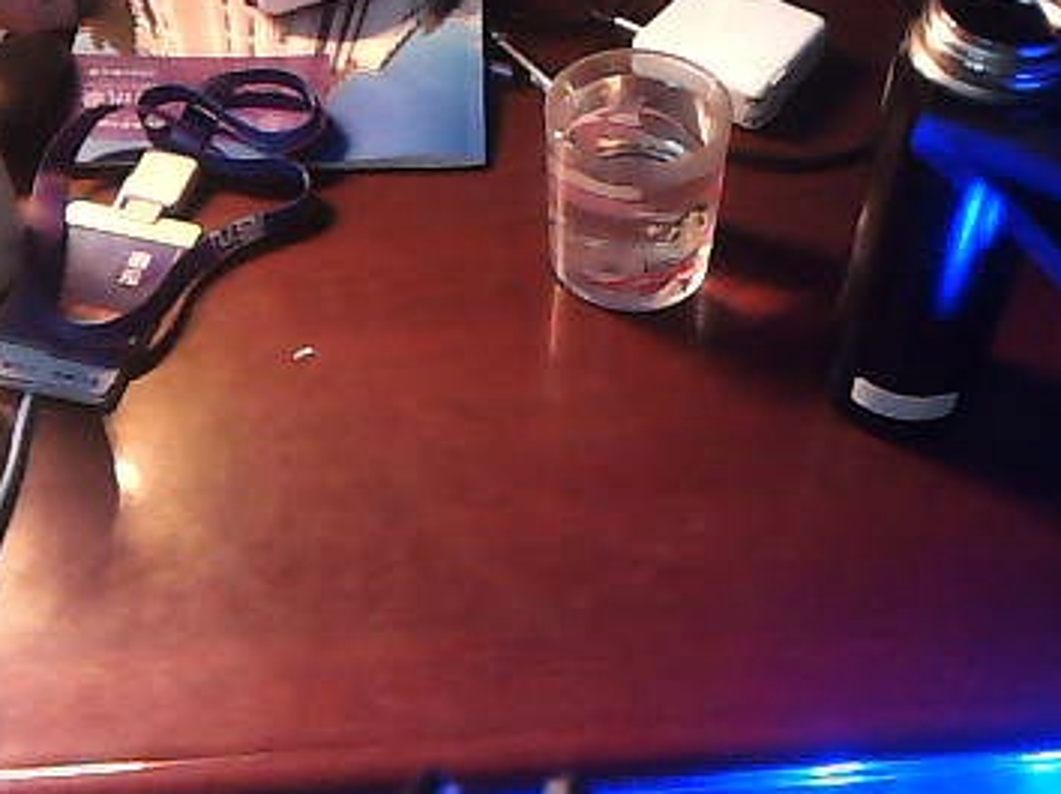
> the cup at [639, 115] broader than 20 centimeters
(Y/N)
N
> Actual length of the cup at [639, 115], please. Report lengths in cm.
11.4 centimeters
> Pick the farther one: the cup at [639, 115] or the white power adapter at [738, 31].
the white power adapter
